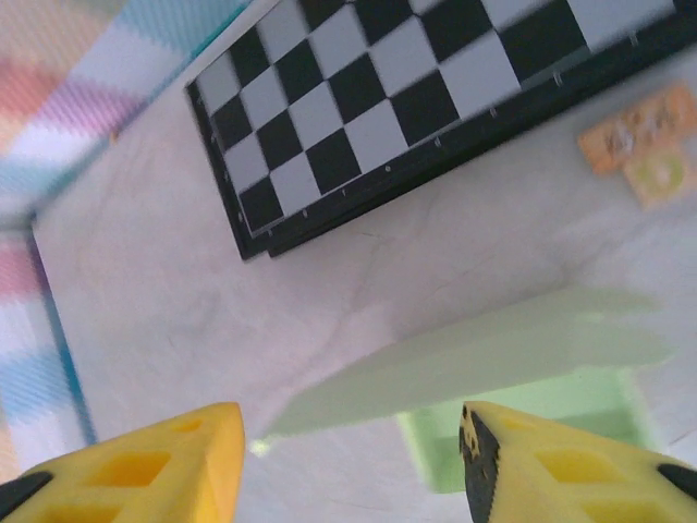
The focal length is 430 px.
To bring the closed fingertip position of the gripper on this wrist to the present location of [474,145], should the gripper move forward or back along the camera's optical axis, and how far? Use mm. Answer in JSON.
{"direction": "forward", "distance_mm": 188}

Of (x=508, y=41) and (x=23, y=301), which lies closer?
(x=508, y=41)

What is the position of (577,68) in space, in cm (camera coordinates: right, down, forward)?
(13.7, -11.4, 24.7)

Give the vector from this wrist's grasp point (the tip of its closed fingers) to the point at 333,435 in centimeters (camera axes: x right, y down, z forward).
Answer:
(-1.1, 12.7, 31.0)

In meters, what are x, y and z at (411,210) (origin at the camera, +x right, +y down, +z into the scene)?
(0.055, -0.042, 0.347)

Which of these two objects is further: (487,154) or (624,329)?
(487,154)

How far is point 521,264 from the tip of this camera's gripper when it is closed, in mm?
253

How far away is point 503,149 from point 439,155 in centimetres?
5.4

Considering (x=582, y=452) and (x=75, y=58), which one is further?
(x=75, y=58)

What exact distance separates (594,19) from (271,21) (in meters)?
0.237

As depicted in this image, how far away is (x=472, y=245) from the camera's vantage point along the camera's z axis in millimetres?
325

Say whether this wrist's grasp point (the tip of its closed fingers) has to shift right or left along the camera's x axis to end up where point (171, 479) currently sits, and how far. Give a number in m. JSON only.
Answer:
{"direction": "left", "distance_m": 0.027}

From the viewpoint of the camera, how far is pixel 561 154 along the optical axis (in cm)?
29.1

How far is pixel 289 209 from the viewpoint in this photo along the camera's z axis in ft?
1.170

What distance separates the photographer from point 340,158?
329mm

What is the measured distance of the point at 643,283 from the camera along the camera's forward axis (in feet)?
0.897

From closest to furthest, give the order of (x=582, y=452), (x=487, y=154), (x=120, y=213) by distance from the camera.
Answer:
(x=582, y=452) < (x=487, y=154) < (x=120, y=213)

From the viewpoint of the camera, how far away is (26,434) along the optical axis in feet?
1.947

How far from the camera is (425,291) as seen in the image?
34.6 cm

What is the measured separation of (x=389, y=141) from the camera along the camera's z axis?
0.308 m

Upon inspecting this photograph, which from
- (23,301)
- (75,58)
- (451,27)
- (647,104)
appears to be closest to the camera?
(647,104)

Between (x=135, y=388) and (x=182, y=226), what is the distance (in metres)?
0.231

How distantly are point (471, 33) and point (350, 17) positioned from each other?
0.307ft

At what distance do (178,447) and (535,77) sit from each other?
0.277m

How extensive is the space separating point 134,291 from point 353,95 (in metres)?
0.380

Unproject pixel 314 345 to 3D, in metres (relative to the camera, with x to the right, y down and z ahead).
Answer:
(-0.028, 0.078, 0.404)

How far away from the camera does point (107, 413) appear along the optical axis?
58.6 centimetres
